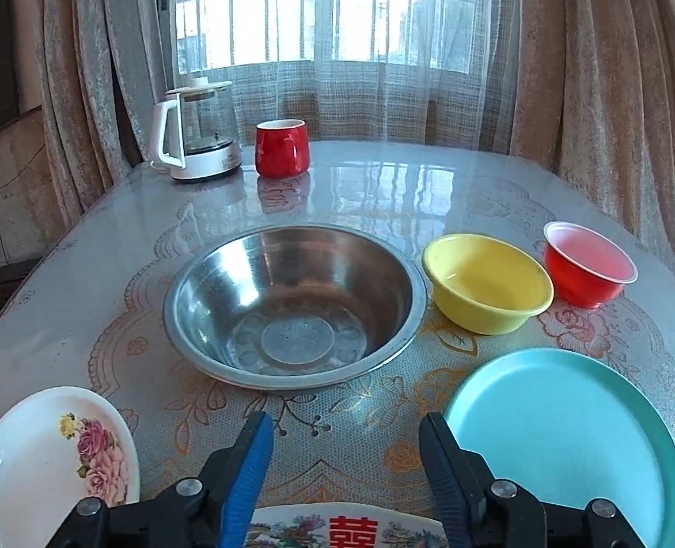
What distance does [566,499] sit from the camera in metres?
0.148

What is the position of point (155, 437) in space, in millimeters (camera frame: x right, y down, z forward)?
(-120, 101, 189)

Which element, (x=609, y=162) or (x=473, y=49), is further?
(x=473, y=49)

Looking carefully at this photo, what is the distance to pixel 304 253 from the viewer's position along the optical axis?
11.90 inches

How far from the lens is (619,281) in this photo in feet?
0.845

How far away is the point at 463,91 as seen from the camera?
956mm

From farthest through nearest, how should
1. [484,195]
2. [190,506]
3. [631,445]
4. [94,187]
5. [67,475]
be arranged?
[94,187], [484,195], [631,445], [67,475], [190,506]

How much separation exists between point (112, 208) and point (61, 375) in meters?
0.375

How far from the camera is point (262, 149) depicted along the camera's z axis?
0.537 m

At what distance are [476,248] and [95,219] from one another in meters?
0.555

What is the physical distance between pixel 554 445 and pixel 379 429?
0.121 metres

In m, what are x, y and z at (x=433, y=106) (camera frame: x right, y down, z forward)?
(0.295, -0.539, 1.000)

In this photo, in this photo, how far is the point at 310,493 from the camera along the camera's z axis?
0.166 m

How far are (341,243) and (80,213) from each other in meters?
1.187

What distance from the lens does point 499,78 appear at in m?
0.904

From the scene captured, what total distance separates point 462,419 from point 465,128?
102.9 cm

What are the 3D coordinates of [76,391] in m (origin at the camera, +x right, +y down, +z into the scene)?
(-0.176, 0.071, 0.180)

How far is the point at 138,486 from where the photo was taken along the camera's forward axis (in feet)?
0.443

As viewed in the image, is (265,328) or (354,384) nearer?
(354,384)

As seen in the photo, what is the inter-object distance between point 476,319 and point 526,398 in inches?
2.80

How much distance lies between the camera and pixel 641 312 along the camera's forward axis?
0.304m

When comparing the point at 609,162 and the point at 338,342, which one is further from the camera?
the point at 609,162

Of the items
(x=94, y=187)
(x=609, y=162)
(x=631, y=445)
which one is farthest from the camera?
(x=94, y=187)
